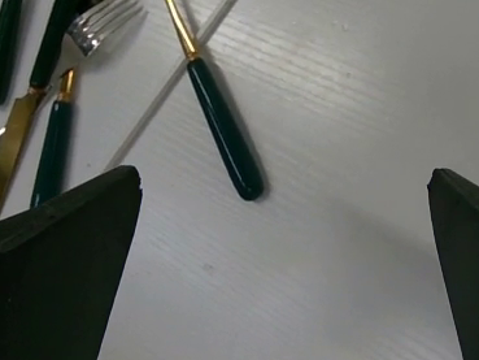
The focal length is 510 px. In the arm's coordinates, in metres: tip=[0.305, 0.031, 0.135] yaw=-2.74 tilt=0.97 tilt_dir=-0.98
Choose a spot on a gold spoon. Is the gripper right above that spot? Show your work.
Gold spoon: pixel (216, 117)
Where the gripper would land: (355, 167)
Gap right in the image ≈ -0.074 m
Gap up in the image ≈ 0.026 m
Image right, in the arm's axes = (cos(yaw), sin(yaw)) = (cos(-2.74), sin(-2.74)) = (-0.920, -0.391)
Image up, in the arm's axes = (-sin(yaw), cos(yaw)) = (0.391, -0.920)
Move = gap right × image right + gap up × image up = -0.074 × (-0.920, -0.391) + 0.026 × (0.391, -0.920) = (0.078, 0.005) m
New position = tip + move = (0.305, 0.031) + (0.078, 0.005) = (0.383, 0.036) m
Length of the move = √(0.078² + 0.005²) = 0.078 m
Lined up (within 0.02 m)? 0.078 ≥ 0.02, so no
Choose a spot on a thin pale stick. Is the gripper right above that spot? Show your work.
Thin pale stick: pixel (229, 1)
Where the gripper would land: (355, 167)
Gap right in the image ≈ -0.072 m
Gap up in the image ≈ 0.092 m
Image right, in the arm's axes = (cos(yaw), sin(yaw)) = (cos(-2.74), sin(-2.74)) = (-0.920, -0.391)
Image up, in the arm's axes = (-sin(yaw), cos(yaw)) = (0.391, -0.920)
Move = gap right × image right + gap up × image up = -0.072 × (-0.920, -0.391) + 0.092 × (0.391, -0.920) = (0.102, -0.056) m
New position = tip + move = (0.305, 0.031) + (0.102, -0.056) = (0.407, -0.025) m
Length of the move = √(0.102² + (-0.056)²) = 0.116 m
Lined up (within 0.02 m)? 0.116 ≥ 0.02, so no
